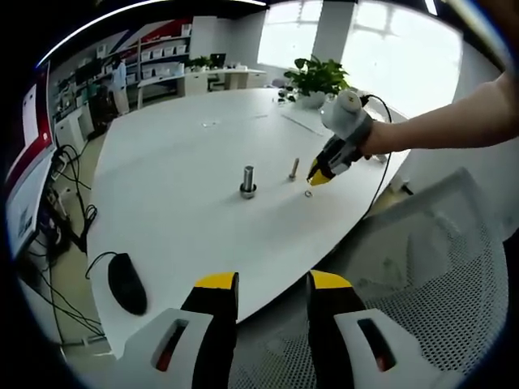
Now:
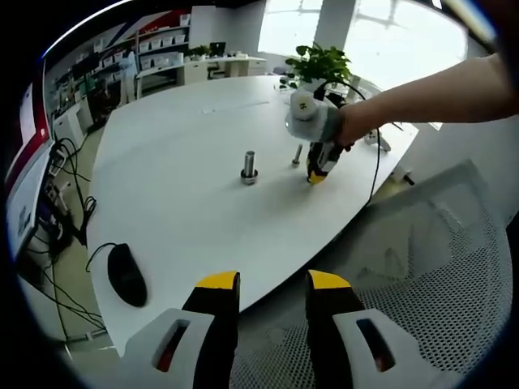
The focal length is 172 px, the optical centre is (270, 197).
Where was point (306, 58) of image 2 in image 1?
[305, 71]
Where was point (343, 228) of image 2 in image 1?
[340, 241]
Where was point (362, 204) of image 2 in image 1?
[359, 217]
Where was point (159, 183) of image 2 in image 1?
[160, 195]
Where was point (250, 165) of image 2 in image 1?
[250, 180]
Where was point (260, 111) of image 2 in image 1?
[259, 125]
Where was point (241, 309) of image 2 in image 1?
[240, 320]
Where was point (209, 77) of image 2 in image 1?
[209, 89]
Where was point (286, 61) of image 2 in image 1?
[285, 74]
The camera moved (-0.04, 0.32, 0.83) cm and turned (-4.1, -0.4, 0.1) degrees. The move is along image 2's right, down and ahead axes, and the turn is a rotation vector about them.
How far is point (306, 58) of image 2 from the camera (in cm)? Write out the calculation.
Match in image 1: (305, 71)
Lens distortion: too large to triangulate
Depth: about 75.8 cm
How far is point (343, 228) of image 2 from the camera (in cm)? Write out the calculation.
Match in image 1: (340, 241)
Lens distortion: too large to triangulate
Depth: about 30.9 cm
